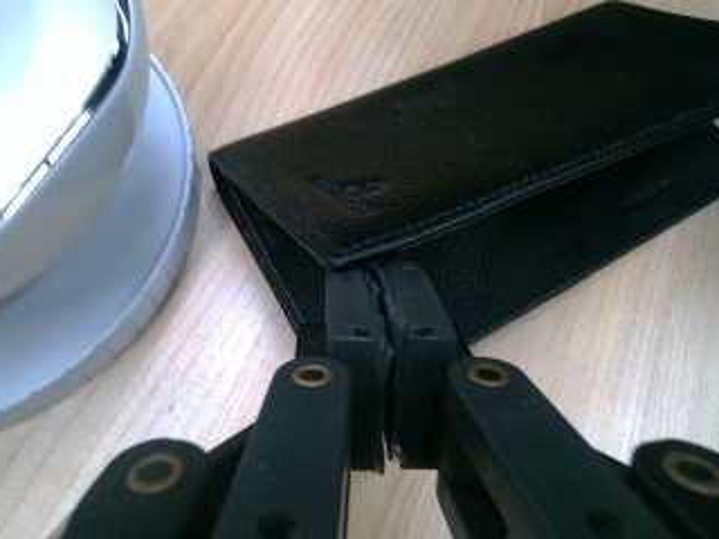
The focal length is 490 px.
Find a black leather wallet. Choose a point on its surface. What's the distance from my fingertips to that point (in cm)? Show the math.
Where the fingertips would meet: pixel (363, 302), depth ≈ 11.4 cm
Black leather wallet: pixel (502, 171), depth ≈ 11.0 cm
Forward = object depth - fingertip depth = 11.0 - 11.4 = -0.4 cm
Right of the fingertips ≈ 3.1 cm
Down from the fingertips ≈ -3.0 cm
Distance = √(forward² + right² + down²) = √((-0.4)² + 3.1² + (-3.0)²) = 4.3 cm
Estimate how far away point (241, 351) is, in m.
0.15
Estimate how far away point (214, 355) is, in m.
0.15
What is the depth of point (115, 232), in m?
0.15
